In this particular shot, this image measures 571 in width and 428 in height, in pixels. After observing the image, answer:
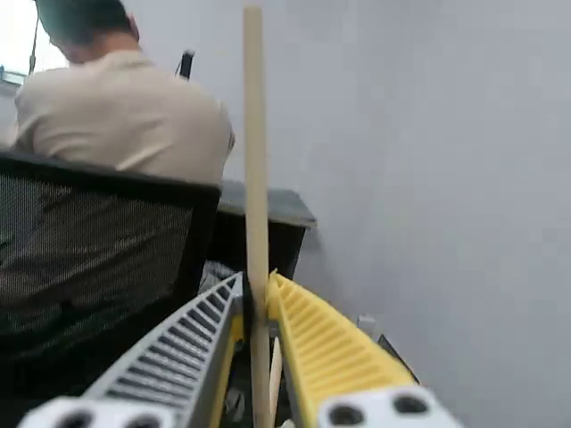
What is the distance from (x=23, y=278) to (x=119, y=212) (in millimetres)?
177

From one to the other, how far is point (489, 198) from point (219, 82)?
1140 mm

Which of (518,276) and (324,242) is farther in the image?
(324,242)

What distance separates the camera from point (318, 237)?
5.488ft

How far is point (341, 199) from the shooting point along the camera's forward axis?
5.426 ft

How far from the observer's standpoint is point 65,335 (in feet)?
1.93

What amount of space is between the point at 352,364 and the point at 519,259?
37.67 inches

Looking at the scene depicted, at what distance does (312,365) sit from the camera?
0.09 m

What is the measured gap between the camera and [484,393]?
2.972 feet

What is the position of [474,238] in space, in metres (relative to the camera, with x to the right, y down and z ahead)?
(0.498, 0.076, 1.023)

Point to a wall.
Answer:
[428,134]

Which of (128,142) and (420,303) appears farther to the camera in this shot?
(420,303)

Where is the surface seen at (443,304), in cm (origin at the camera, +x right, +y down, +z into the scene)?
(44.3, 25.4, 107.4)

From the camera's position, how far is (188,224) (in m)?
0.55

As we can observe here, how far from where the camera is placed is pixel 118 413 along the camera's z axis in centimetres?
7.0

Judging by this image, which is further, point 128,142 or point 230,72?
point 230,72

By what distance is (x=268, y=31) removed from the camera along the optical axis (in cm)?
162.9

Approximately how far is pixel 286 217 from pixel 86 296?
0.77m
